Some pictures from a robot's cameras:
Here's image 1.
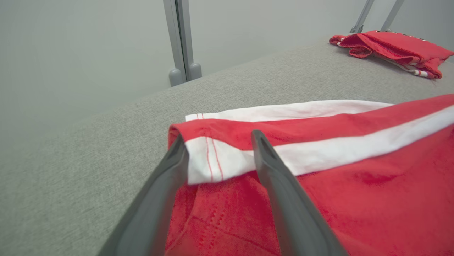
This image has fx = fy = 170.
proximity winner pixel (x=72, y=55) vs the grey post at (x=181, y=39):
pixel (x=72, y=55)
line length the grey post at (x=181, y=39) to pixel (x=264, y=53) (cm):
35
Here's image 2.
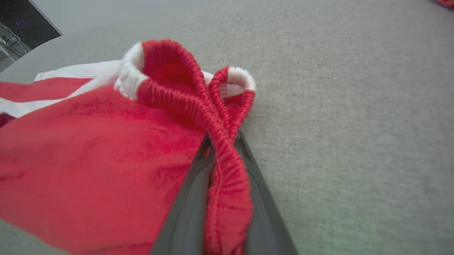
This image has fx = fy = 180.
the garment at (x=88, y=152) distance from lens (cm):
11
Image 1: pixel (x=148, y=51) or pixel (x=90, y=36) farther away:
pixel (x=148, y=51)
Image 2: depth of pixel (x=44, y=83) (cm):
18
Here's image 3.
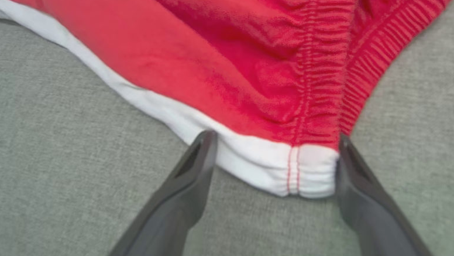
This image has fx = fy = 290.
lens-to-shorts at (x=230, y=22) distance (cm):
12
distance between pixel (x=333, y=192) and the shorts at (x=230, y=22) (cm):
8
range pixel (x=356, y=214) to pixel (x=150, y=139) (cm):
9
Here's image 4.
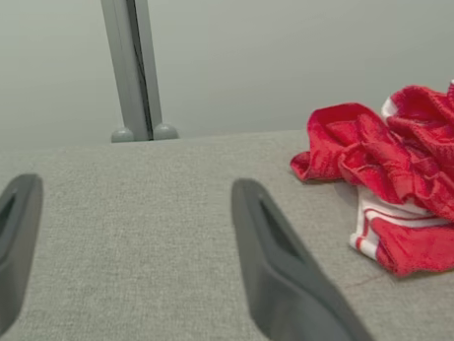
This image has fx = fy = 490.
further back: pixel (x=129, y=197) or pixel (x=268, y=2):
pixel (x=268, y=2)
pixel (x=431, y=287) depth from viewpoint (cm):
29
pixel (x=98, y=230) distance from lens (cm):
34
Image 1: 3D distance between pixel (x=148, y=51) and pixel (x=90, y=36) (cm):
13
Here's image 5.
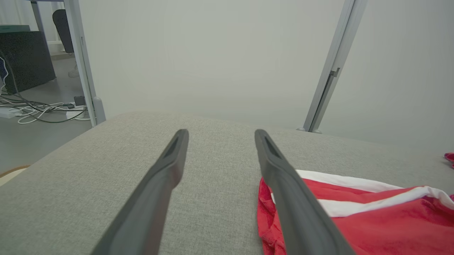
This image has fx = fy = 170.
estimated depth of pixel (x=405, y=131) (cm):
70
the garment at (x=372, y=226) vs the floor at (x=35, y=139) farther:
floor
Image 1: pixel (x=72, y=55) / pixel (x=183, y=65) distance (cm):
27
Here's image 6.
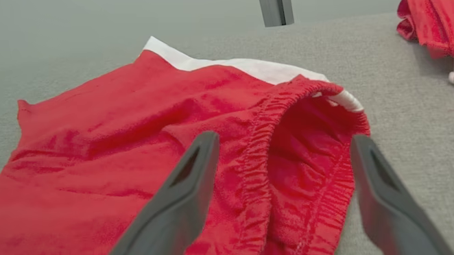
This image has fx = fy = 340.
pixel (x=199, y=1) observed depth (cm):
72
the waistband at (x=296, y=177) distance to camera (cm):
18
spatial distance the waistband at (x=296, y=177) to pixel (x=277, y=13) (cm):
59
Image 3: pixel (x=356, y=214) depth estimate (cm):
7
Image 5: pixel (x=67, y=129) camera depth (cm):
105
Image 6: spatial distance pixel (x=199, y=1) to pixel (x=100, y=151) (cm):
54
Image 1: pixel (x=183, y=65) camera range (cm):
54
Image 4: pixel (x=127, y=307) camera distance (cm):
28
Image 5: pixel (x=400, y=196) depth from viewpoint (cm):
21
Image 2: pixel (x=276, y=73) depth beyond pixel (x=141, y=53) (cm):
5
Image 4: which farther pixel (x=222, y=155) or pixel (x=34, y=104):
pixel (x=34, y=104)
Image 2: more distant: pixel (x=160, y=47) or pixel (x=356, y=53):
pixel (x=356, y=53)
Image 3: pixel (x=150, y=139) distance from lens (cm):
13
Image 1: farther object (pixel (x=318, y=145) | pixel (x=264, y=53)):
pixel (x=264, y=53)
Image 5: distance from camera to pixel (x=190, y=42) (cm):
67
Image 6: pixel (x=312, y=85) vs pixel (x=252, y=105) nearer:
pixel (x=312, y=85)
